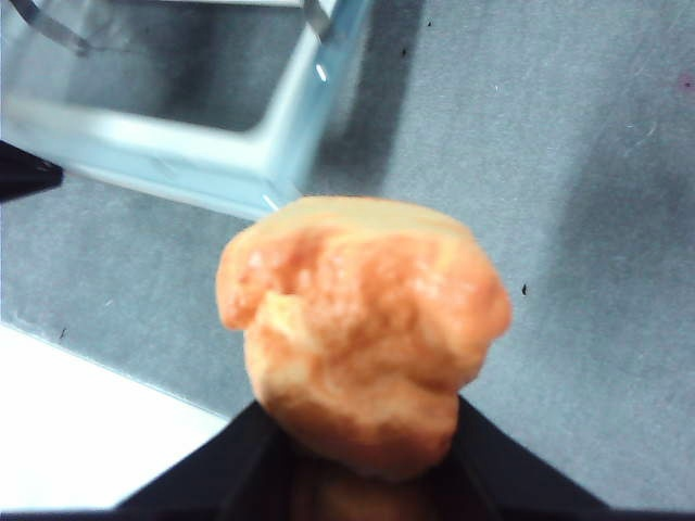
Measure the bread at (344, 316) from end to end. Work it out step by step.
True size: about 4.6 cm
Edges: (222, 256), (472, 379)
Apparent size = sqrt((472 - 222)^2 + (379 - 256)^2) = 279 px
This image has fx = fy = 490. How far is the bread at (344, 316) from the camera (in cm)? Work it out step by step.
Depth = focal length * true size / apparent size = 490 * 4.6 / 279 = 8.1 cm
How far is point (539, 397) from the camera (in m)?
0.26
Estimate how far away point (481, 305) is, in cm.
7.3
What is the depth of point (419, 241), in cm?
7.9
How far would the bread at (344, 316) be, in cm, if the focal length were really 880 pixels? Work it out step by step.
Depth = focal length * true size / apparent size = 880 * 4.6 / 279 = 14.5 cm
